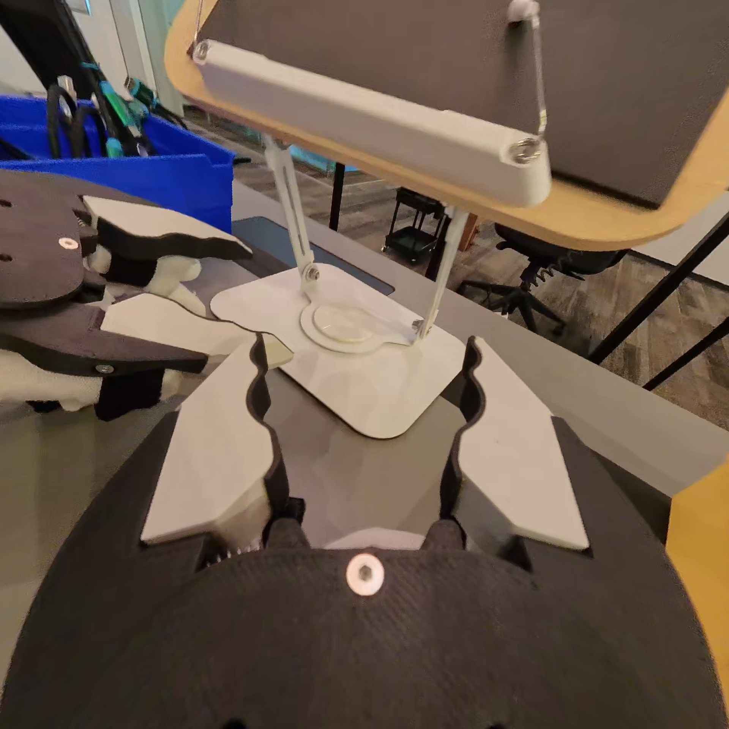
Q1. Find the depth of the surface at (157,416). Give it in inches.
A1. 8.0 in

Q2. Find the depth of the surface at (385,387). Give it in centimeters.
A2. 25.6 cm

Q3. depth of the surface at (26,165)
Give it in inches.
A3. 8.1 in

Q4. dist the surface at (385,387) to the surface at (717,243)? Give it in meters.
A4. 1.698 m

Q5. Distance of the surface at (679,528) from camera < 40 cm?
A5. Yep

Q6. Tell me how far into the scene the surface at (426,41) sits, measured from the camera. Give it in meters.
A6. 0.162 m

